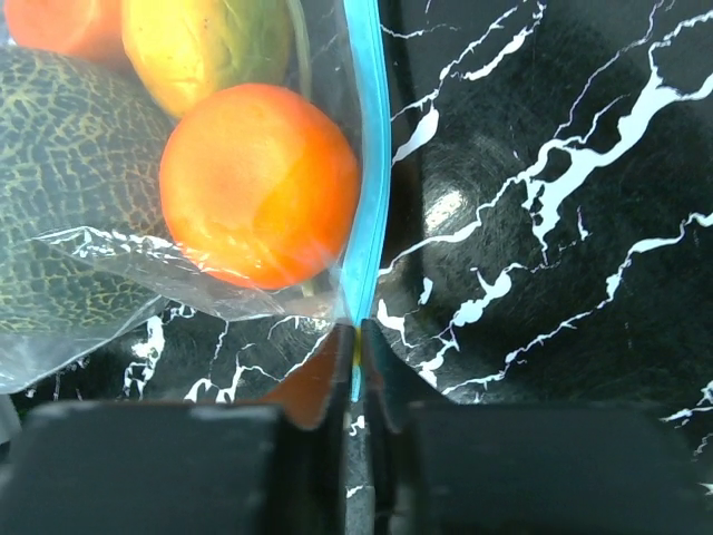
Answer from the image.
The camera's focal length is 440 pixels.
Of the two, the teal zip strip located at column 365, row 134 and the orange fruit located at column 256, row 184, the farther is the teal zip strip.
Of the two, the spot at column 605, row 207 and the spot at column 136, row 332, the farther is the spot at column 136, row 332.
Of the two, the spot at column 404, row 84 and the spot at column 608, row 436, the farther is the spot at column 404, row 84.
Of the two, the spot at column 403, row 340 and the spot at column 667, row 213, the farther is the spot at column 403, row 340.
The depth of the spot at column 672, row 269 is 5.6 inches.
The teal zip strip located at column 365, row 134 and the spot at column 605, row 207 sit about 3.7 inches from each other.
